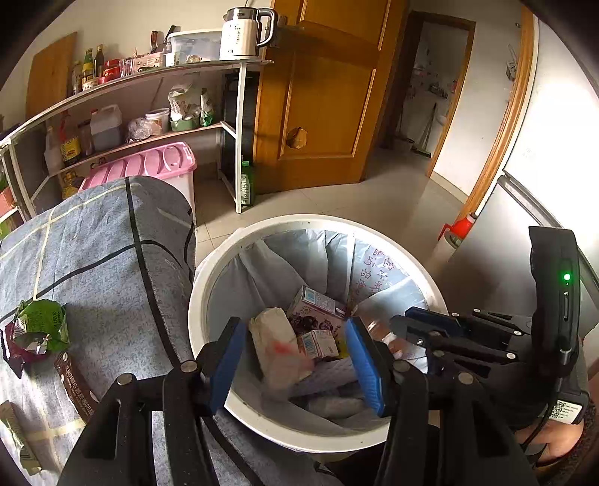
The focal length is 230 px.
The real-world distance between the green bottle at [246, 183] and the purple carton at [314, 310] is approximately 0.905 meters.
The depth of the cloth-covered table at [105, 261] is 0.179 meters.
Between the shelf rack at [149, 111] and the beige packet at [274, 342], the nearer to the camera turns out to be the beige packet.
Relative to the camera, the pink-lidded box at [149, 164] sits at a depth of 0.742 meters.
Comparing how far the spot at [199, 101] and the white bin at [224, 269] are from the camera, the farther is the spot at [199, 101].
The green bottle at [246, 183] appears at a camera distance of 1.035 meters.
